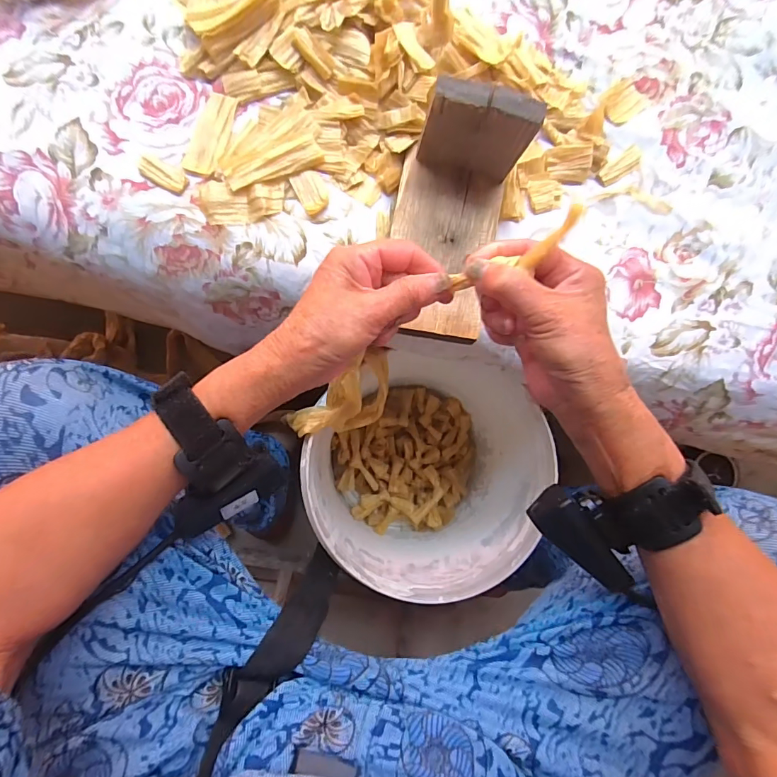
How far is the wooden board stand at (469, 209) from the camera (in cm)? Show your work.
Edge pixels: (492, 84), (418, 335)
Physical size ~ 19.3 cm
Size in pixels = sqrt((492 - 418)**2 + (335 - 84)**2) = 262 px
Focal length ~ 430 px
Distance = focal length * physical size / size in pixels = 430 * 19.3 / 262 = 31.7 cm
